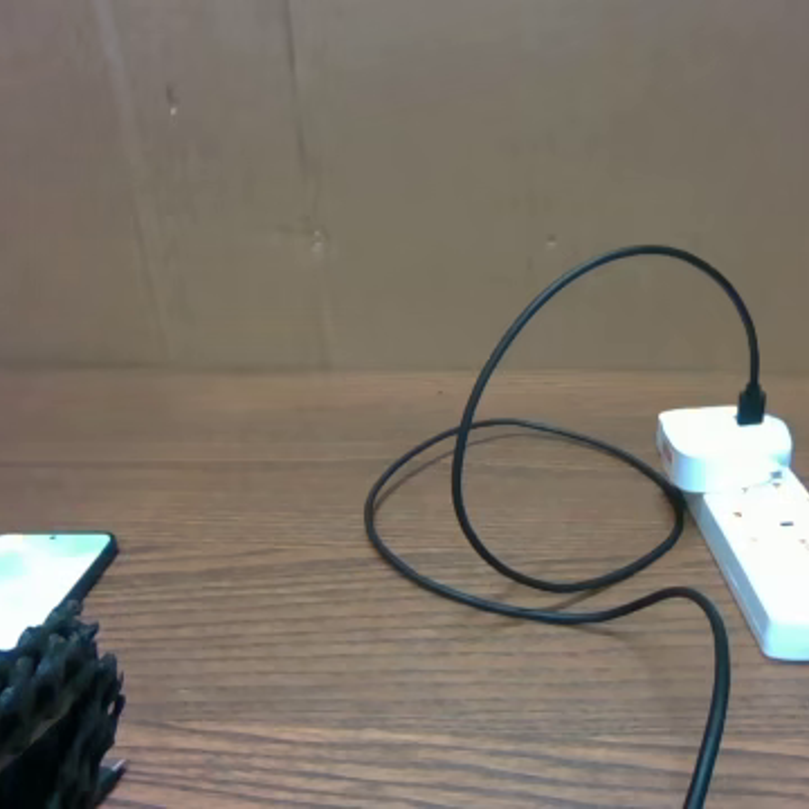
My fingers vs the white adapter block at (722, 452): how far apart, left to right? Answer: 12.8 cm right
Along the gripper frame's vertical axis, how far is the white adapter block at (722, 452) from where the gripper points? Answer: 11.9 cm down
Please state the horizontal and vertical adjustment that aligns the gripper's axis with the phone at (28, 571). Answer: 24.5 cm left, then 17.2 cm down
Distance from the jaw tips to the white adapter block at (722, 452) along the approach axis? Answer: approximately 27.9 cm
